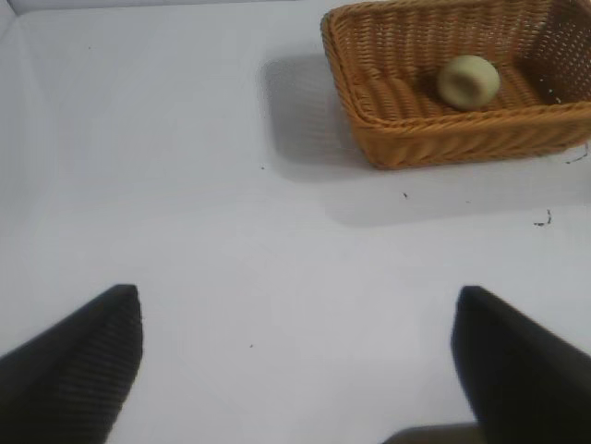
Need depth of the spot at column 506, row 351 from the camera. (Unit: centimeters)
9.8 cm
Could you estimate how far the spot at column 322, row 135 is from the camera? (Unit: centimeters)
47.8 cm
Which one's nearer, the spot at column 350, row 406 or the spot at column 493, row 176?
the spot at column 350, row 406
